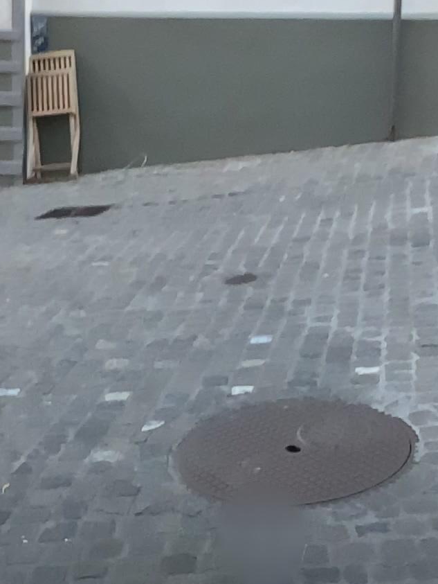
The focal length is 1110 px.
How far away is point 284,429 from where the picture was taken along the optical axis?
11.2 ft

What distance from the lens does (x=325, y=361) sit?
391cm

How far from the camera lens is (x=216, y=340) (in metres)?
4.26

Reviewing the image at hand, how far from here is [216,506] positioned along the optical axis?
2964 millimetres

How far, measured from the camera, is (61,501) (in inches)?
121

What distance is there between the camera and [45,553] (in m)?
2.80
